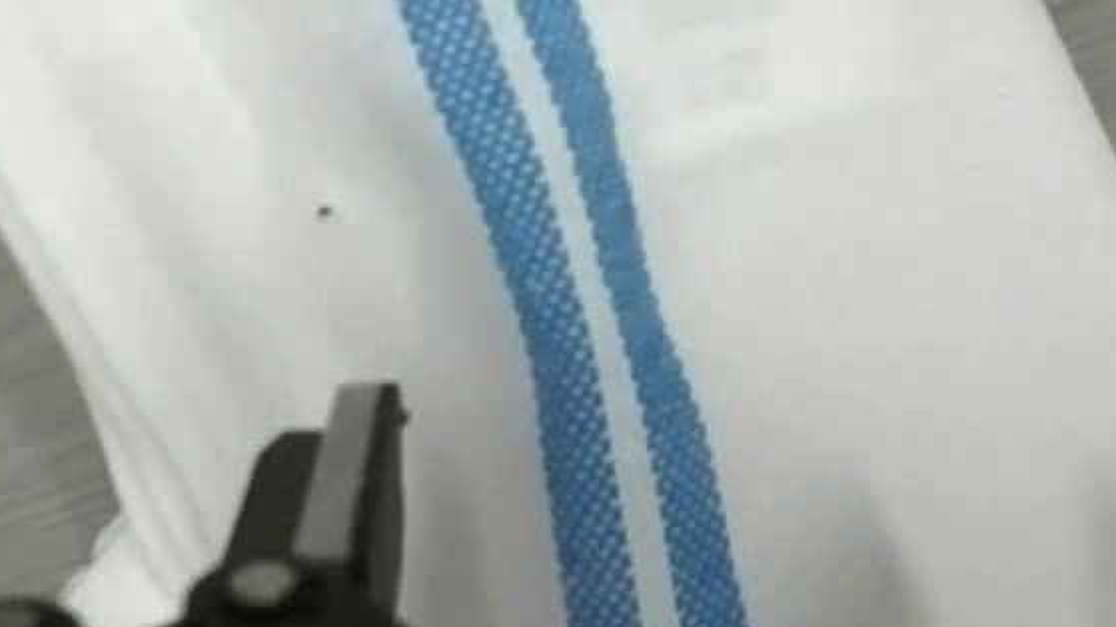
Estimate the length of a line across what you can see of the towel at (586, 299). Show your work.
Physical span ≈ 14.9 cm
Endpoints: (104, 445), (1106, 142)
Span in pixels = √((1106 − 104)² + (445 − 142)²) = 1047 px
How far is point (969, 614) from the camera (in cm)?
20.2
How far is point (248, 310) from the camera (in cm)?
20.1
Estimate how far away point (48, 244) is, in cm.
19.9
